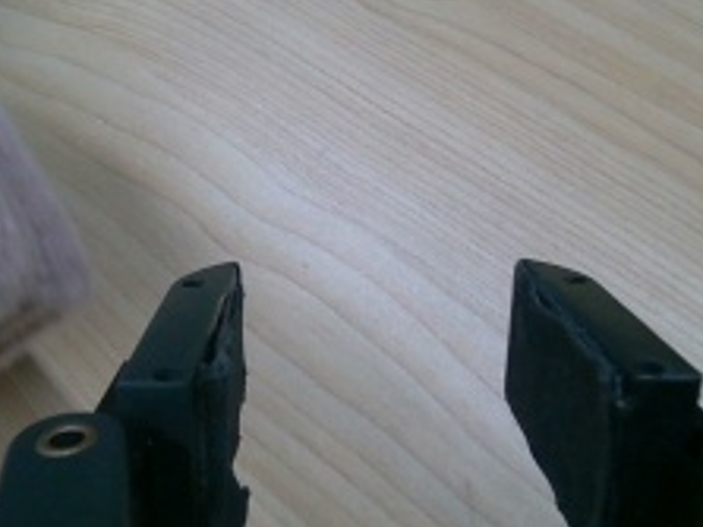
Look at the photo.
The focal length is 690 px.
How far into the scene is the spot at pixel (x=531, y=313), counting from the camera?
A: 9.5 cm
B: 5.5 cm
A
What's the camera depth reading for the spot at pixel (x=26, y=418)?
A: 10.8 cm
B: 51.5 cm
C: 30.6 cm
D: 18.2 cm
D
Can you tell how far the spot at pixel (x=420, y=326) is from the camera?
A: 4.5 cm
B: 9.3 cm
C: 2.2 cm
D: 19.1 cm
D
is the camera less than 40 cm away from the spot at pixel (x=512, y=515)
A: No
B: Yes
B
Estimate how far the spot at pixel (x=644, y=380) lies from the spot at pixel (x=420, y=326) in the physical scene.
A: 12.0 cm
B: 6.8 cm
A
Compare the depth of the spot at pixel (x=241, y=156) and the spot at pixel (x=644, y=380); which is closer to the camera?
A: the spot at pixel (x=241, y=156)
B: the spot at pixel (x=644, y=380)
B
